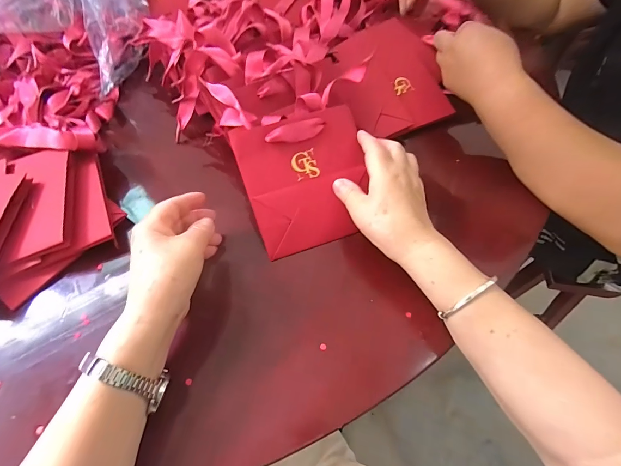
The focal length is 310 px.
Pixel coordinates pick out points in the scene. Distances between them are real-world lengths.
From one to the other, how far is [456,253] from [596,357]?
1.607m

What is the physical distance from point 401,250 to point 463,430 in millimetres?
970

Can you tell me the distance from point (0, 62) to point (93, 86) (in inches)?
6.96

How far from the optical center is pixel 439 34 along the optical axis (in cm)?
43.8

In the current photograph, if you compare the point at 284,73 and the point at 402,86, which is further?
the point at 402,86

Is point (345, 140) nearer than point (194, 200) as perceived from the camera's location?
No

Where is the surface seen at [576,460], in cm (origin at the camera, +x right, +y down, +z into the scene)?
(17.8, 15.3, 21.2)

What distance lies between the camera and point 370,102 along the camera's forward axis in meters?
0.448

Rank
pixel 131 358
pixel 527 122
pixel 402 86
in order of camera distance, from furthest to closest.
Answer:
pixel 402 86 → pixel 527 122 → pixel 131 358

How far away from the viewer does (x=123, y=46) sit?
20.34 inches

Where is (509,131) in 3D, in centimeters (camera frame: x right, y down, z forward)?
(24.0, -12.3, 39.3)

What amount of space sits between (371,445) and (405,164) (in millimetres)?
924

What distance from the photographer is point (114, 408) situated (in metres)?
0.209

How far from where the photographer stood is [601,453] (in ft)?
0.668

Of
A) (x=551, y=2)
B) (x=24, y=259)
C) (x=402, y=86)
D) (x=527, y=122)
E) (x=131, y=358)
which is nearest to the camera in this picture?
(x=131, y=358)

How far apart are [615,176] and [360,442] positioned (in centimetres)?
92.8

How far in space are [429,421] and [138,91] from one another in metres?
1.204

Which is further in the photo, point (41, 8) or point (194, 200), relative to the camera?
point (41, 8)

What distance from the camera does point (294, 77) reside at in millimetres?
372

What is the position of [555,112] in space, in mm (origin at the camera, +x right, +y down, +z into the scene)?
(268, -132, 356)

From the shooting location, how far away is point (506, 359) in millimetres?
242

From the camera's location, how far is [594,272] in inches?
23.91

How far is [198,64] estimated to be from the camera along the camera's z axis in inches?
15.46
